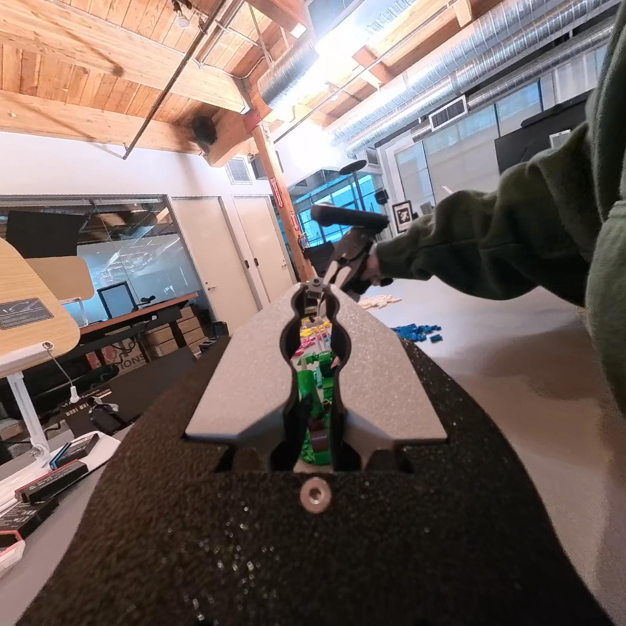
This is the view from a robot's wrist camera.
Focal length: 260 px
the spot at (357, 237) camera depth - 0.42 m
the spot at (276, 112) camera depth - 3.74 m
the spot at (98, 2) camera depth - 2.23 m
the spot at (8, 425) camera depth - 2.28 m
